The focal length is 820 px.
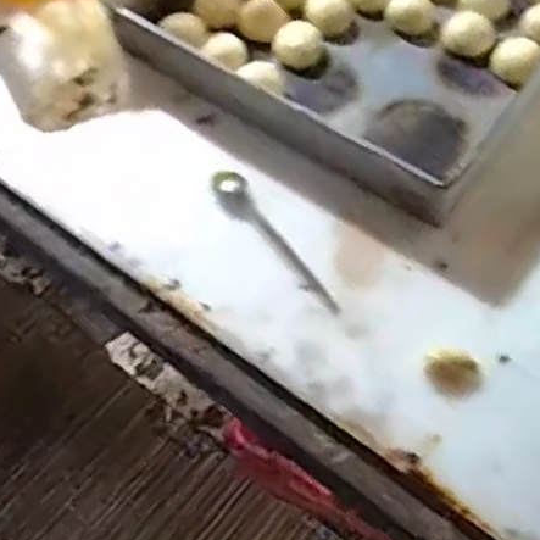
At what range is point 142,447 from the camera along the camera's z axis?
1631 millimetres

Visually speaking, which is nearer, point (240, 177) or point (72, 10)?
point (240, 177)

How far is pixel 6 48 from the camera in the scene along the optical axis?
88.1 cm

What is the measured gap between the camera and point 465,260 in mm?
702

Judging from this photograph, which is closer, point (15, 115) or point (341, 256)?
point (341, 256)

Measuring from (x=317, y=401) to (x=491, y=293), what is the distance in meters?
0.174

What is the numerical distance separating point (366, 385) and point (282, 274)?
0.128 meters

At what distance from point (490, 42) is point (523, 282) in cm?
28.0

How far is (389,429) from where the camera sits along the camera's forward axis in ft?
2.102

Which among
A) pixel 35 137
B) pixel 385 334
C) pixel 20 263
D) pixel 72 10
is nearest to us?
pixel 385 334

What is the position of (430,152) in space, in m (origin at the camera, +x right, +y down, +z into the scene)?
(0.157, -0.114, 0.791)

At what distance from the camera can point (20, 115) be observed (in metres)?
0.843

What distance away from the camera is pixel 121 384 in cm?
166.4

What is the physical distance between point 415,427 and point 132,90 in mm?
440

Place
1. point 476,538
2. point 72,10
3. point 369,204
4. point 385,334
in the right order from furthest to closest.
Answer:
point 72,10 > point 369,204 > point 385,334 > point 476,538

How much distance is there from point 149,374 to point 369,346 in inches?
27.74

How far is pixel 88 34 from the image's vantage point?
0.937m

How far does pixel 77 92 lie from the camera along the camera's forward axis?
845 mm

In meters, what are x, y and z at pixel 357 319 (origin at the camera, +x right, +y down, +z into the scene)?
(0.074, 0.042, 0.690)

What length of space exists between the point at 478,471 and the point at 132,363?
80.5 centimetres

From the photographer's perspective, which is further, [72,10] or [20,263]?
[20,263]

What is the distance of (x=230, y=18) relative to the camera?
0.872 metres

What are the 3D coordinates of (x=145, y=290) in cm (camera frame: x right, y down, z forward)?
(-10.6, 1.7, 73.2)
